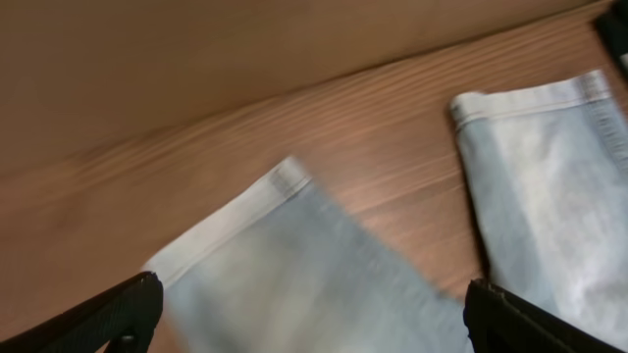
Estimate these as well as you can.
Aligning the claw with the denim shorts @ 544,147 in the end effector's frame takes 27 cm right and 6 cm down.
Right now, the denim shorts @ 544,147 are 40 cm from the gripper tips.
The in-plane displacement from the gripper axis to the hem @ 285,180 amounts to 3 cm left and 9 cm down.
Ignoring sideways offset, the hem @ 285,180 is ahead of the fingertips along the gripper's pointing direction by 25 cm.
